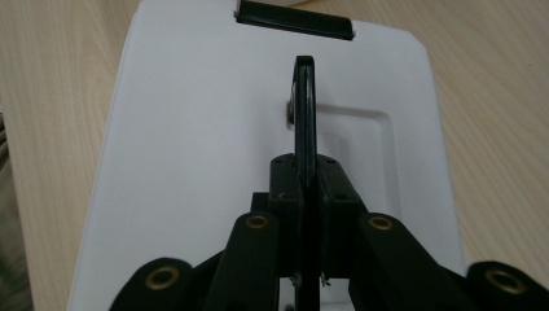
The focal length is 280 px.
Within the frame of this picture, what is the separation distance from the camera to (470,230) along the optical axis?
0.621 feet

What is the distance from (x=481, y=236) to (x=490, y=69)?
0.132 m

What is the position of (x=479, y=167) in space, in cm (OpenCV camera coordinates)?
(14.8, 0.9, 20.1)

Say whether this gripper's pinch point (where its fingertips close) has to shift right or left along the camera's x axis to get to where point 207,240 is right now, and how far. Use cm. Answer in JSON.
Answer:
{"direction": "left", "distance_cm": 3.6}

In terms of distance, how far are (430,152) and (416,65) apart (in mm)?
60

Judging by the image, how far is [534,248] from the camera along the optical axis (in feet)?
0.613

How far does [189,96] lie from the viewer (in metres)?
0.147

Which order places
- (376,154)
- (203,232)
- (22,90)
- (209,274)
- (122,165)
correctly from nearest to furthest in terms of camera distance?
(209,274) → (203,232) → (122,165) → (376,154) → (22,90)

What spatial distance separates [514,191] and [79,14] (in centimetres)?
35.9

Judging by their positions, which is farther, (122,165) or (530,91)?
(530,91)

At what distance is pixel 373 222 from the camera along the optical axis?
0.233 ft

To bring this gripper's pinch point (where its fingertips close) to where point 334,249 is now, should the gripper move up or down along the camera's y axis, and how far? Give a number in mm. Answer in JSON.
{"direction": "down", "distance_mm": 19}

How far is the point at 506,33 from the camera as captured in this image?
9.15 inches

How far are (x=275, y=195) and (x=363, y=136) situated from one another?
4.45 inches

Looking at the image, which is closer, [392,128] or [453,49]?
[392,128]

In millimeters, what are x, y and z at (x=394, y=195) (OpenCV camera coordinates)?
(71, 23, 165)

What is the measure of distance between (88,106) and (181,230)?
0.152m

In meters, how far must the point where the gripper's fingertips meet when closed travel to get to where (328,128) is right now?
0.069

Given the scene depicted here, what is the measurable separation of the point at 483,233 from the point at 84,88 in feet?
0.997

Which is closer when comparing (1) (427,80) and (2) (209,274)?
(2) (209,274)

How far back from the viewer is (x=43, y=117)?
0.672 ft

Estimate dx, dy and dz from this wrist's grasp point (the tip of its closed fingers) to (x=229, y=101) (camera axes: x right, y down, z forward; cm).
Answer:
(-3.2, -3.4, 3.4)

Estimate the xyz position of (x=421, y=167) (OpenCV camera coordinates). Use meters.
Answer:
(0.089, 0.008, 0.169)

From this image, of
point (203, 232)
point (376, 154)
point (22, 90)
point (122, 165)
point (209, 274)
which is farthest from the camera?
point (22, 90)

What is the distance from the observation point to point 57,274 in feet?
0.582

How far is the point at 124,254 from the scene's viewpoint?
11.8cm

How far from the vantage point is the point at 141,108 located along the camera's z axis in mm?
147
